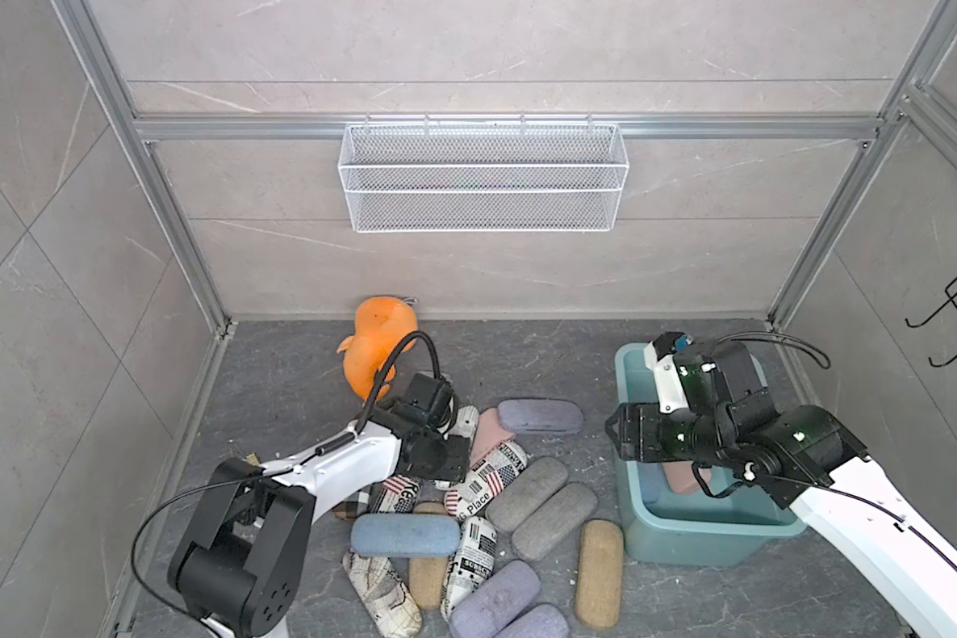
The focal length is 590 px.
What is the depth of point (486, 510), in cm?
93.1
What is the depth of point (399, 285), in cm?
120.3
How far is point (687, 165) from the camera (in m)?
1.01
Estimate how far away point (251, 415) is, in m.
1.08
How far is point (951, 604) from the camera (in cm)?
41.8
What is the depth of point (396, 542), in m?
0.85
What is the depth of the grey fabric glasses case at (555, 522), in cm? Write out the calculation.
Endpoints: (518, 554), (592, 489)
Physical size ≈ 16.2 cm
Size in the image = sqrt((592 - 518)^2 + (554 - 489)^2) = 98 px
Depth = focal length * physical size / size in the image = 590 * 16.2 / 98 = 97.5 cm
